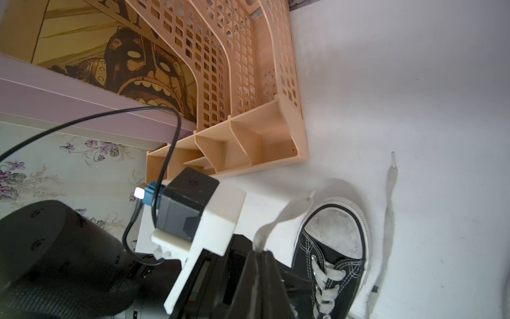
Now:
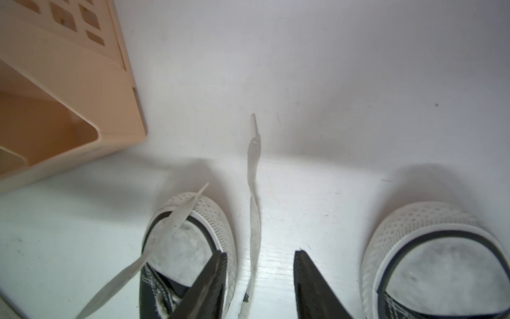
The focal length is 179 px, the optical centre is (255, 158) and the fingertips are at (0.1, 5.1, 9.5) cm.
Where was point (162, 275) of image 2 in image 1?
[321, 244]
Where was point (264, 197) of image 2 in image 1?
[398, 212]
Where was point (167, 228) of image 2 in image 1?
[330, 214]
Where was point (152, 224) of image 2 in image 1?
[316, 210]
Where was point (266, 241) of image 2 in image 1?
[398, 247]
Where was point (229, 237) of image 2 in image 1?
[369, 234]
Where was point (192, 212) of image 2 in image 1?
[349, 207]
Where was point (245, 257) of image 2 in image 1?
[376, 257]
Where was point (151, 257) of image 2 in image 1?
[314, 231]
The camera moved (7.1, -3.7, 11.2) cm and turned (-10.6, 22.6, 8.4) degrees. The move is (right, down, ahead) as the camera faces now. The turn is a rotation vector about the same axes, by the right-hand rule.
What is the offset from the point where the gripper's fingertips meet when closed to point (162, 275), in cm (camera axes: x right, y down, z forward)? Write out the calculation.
In image 1: (321, 244)
Lens distortion: small
Corrected for the turn = (321, 244) rotated by (10.6, -22.6, -8.4) degrees = (254, 197)
Parallax in x = 254 - 162 = 92 px
Pixels from centre = 254 - 255 = -1 px
Depth = (focal length · move right - pixels from centre · move ahead) / parallax = (179 · 7.1 - (-1) · 11.2) / 92 = (1270.9 - (-11.2)) / 92 = 1282.1 / 92 = 13.9 cm
Right of the camera ≈ -7.3 cm
Down from the camera ≈ 8.4 cm
Offset = (right, down, depth) - fingertips = (-7.3, 8.4, 13.9) - (0.1, 5.1, 9.5) = (-7.4, 3.3, 4.4) cm
Between the fingers? no
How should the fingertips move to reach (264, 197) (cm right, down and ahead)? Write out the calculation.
In image 1: (398, 212)
Lens distortion: small
Corrected for the turn = (398, 212) rotated by (10.6, -22.6, -8.4) degrees = (307, 158)
Parallax in x = 307 - 264 = 43 px
Pixels from centre = 307 - 255 = 52 px
Depth = (focal length · move right - pixels from centre · move ahead) / parallax = (179 · 7.1 - 52 · 11.2) / 43 = (1270.9 - 582.4) / 43 = 688.5 / 43 = 16.0 cm
Right of the camera ≈ 0.8 cm
Down from the camera ≈ 3.2 cm
Offset = (right, down, depth) - fingertips = (0.8, 3.2, 16.0) - (0.1, 5.1, 9.5) = (0.7, -1.9, 6.5) cm
Between the fingers? no
